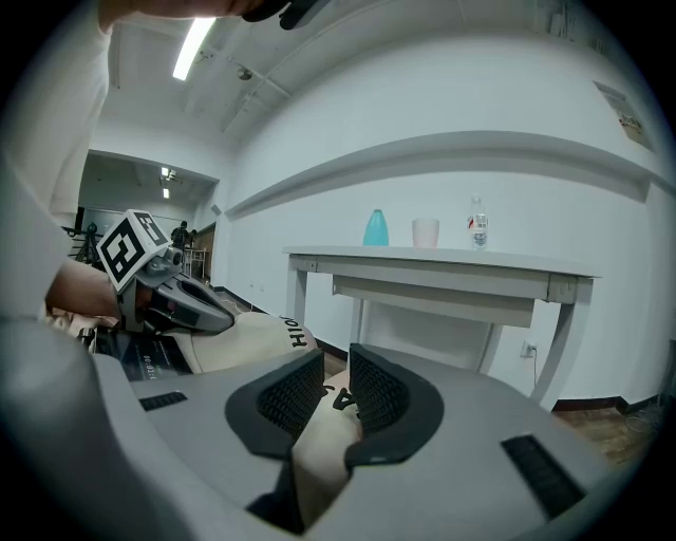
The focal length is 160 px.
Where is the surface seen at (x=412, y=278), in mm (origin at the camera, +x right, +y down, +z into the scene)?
(160, 20, 318)

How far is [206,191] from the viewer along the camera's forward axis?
3.648 metres

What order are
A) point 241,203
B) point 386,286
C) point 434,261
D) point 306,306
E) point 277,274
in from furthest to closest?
point 241,203 > point 277,274 > point 306,306 > point 386,286 > point 434,261

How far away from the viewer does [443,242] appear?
76.8 centimetres

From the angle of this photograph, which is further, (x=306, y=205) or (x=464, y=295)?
(x=306, y=205)

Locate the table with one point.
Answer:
[507, 263]

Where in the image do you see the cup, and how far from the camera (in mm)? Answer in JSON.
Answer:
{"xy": [426, 231], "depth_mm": 392}

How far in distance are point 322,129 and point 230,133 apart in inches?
117.64

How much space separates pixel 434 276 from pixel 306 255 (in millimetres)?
360

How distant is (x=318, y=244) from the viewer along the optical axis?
1319 mm

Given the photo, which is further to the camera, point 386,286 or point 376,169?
point 376,169

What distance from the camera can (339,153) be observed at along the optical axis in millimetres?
1030

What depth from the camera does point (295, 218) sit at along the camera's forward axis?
60.18 inches

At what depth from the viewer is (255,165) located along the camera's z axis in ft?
6.416

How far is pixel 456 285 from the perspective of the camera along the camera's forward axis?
0.266 metres

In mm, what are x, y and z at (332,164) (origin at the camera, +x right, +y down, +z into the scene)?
(-34, -820, 1125)

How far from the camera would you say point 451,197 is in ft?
2.419

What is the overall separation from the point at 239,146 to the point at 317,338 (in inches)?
160.18

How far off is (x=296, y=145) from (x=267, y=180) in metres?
0.534
